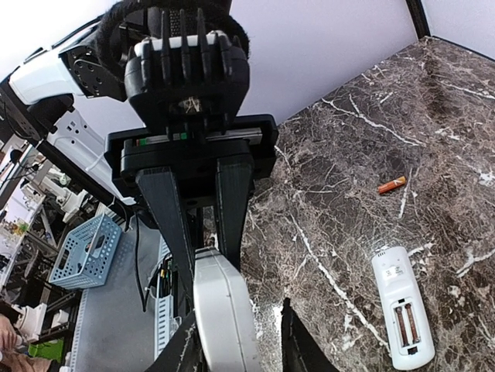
Which way is the white rectangular plastic remote control, left or right of the gripper jaws? Right.
Figure out if the end effector must move up or down in its own image frame to point at the white rectangular plastic remote control. Down.
The white rectangular plastic remote control: how far in front of the fingers, along the direction the hand points? [cm] 7.0 cm.
